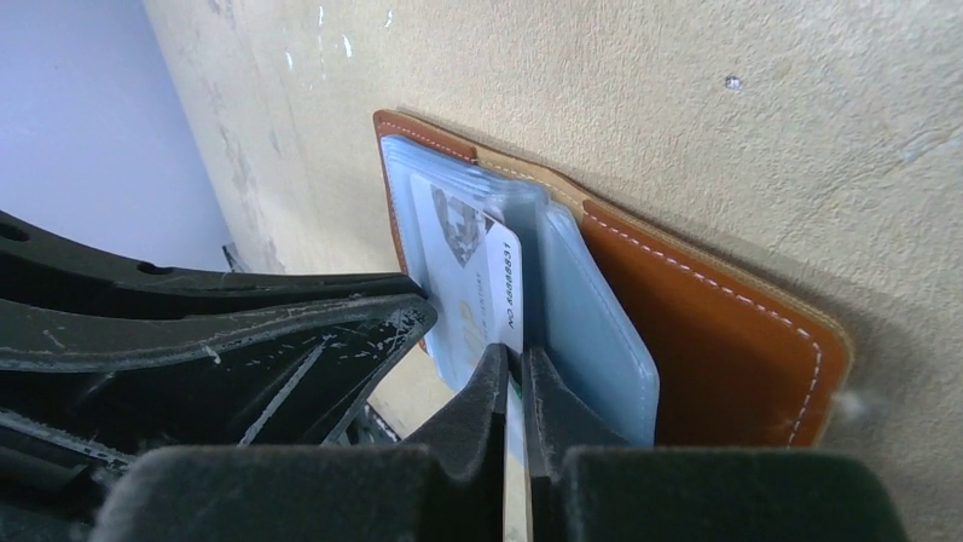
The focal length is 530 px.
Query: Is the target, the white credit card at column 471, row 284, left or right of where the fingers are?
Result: My answer: left.
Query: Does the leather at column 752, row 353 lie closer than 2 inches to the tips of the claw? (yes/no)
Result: no
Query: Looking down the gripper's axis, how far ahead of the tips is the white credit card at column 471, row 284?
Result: Around 1.6 centimetres forward.
